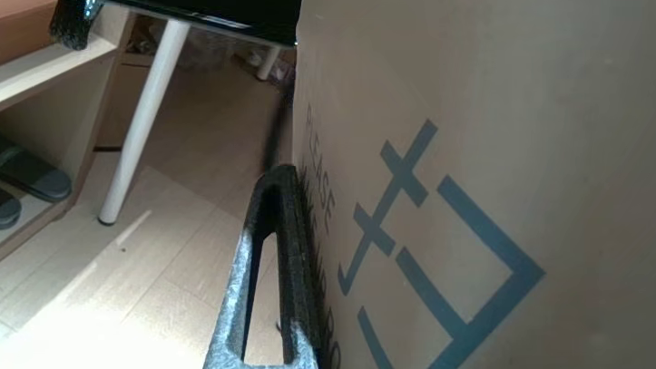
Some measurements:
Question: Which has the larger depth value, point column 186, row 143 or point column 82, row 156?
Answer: Point column 186, row 143 is more distant.

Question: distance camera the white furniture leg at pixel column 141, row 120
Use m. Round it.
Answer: Estimated at 1.1m.

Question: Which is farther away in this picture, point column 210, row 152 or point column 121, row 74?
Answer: Point column 210, row 152, I'd say.

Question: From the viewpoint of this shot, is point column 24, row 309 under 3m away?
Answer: Yes

